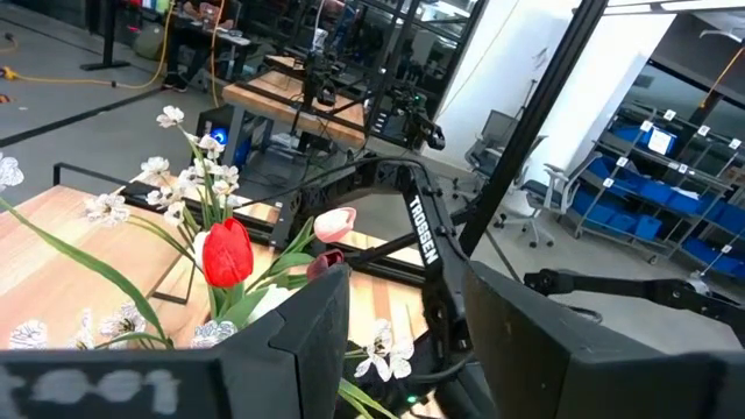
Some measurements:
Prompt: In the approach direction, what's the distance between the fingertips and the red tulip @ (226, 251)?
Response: 5.2 inches

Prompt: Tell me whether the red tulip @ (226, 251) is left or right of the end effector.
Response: left

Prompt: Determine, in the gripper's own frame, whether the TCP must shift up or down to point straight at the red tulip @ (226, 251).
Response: down

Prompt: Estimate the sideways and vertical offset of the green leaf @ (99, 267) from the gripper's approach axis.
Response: left by 6.4 inches and down by 1.7 inches

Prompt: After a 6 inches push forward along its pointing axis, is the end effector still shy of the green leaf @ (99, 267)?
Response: no

